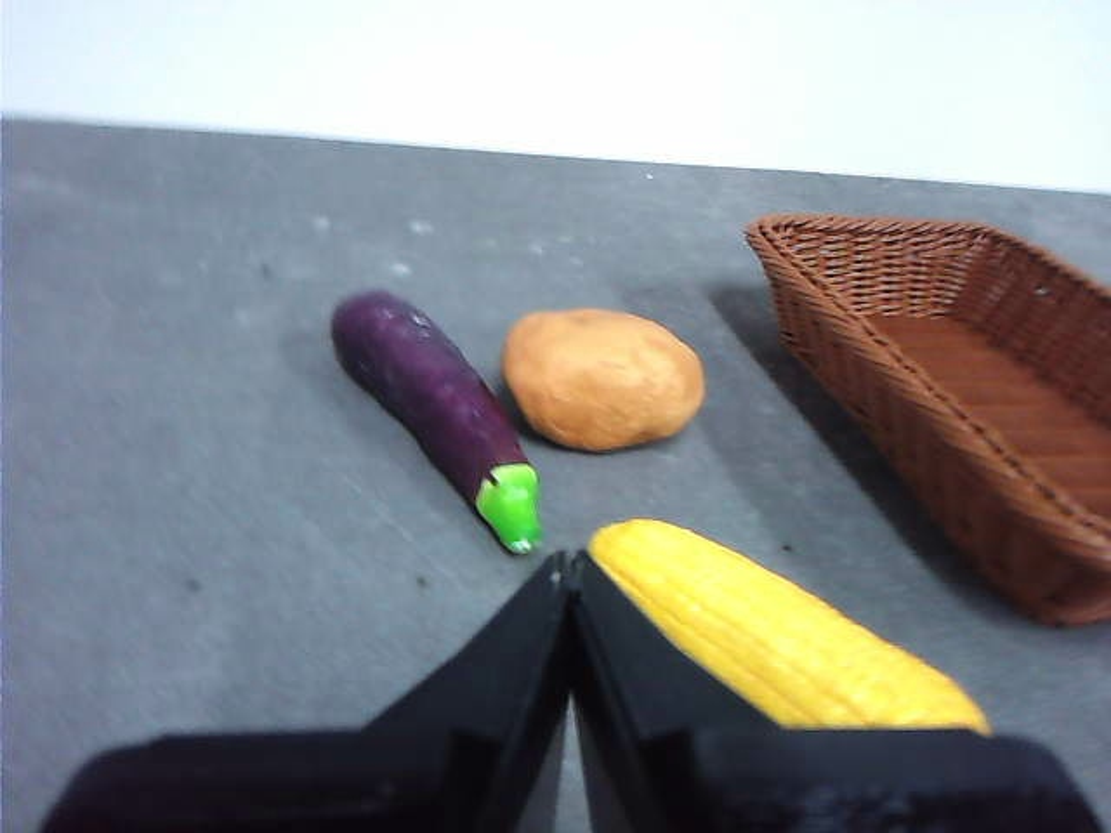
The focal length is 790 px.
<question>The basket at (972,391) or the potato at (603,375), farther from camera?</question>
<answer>the basket</answer>
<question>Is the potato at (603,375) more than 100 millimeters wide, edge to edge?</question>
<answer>no</answer>
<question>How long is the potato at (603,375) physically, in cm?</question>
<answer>8.9 centimeters</answer>
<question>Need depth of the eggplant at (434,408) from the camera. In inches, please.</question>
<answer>12.4 inches</answer>
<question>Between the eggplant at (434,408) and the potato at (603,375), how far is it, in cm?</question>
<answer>7.0 centimeters</answer>
